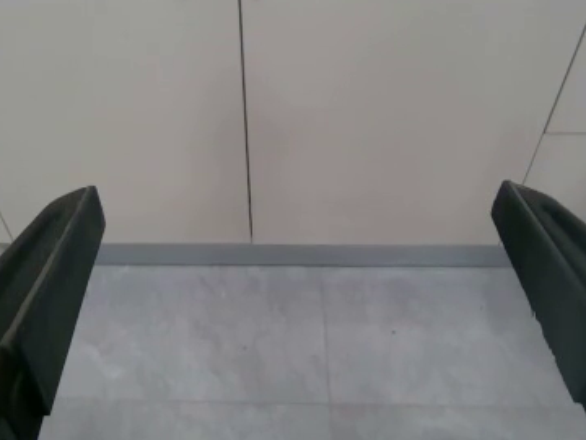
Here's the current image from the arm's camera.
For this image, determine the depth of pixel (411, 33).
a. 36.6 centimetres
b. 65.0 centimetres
b
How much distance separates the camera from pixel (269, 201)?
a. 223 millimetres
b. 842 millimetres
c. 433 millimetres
b
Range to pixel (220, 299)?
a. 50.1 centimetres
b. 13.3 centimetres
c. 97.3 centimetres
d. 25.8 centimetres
c
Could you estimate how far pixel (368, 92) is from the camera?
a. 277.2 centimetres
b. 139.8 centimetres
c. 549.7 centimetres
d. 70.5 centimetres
d
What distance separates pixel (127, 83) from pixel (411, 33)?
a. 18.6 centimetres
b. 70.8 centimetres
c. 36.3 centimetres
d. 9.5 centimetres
c
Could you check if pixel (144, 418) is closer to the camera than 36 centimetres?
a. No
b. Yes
a
